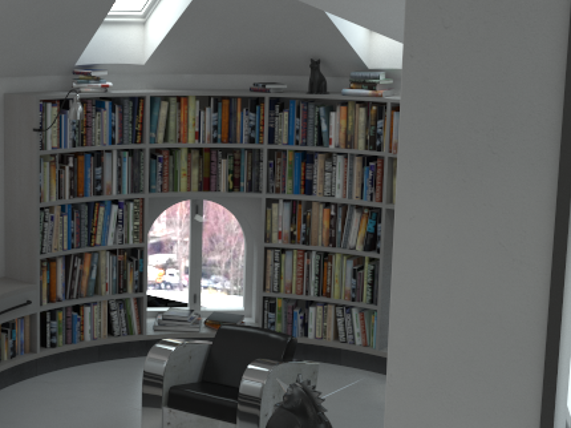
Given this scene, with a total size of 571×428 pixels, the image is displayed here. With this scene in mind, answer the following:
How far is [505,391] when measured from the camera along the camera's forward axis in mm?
3756

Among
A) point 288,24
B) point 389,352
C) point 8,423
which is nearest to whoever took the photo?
point 389,352

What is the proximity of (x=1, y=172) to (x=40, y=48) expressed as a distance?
38.4 inches

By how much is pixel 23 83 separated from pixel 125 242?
4.71ft

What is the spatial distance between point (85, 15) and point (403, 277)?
467 cm

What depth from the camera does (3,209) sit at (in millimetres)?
8479

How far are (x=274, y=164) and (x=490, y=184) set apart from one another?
5541 mm

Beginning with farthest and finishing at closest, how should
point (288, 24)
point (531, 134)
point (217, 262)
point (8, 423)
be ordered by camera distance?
point (217, 262) → point (288, 24) → point (8, 423) → point (531, 134)

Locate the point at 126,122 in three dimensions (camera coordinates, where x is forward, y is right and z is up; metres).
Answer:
(8.75, -1.19, 0.68)

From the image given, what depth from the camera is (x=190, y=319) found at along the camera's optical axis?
9.32 m

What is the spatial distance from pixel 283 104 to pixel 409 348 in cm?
544

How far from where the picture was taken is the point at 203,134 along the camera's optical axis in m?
8.99

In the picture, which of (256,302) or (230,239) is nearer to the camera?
(256,302)

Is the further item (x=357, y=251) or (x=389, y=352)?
(x=357, y=251)

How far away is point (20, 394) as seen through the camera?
26.6 feet

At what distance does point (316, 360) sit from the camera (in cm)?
920

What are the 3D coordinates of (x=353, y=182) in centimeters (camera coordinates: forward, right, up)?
(897, 50, 23)

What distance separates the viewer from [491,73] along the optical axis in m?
3.64

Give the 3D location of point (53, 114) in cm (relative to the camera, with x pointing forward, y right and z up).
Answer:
(833, -166, 71)

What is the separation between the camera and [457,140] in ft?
12.2

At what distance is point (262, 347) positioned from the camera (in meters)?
7.31

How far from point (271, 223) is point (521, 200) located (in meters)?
5.55
